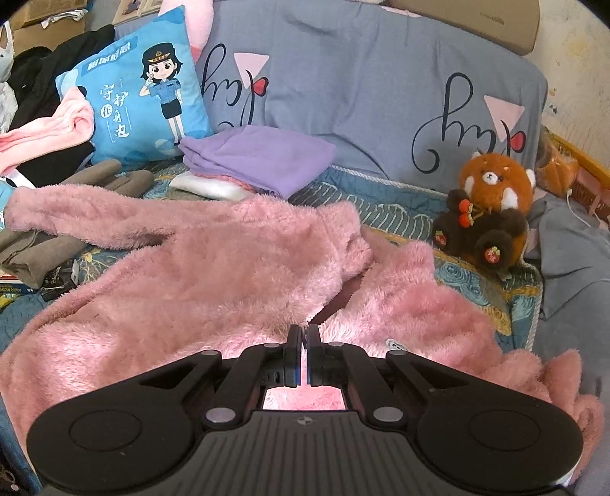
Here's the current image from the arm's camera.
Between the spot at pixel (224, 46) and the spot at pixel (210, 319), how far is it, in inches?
26.7 inches

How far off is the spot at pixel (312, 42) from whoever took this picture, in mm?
480 millimetres

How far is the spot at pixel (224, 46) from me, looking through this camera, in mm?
533 millimetres

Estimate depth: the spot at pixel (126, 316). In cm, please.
23.9 centimetres

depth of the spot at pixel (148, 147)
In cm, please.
53.2 centimetres

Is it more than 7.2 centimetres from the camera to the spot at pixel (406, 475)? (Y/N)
N

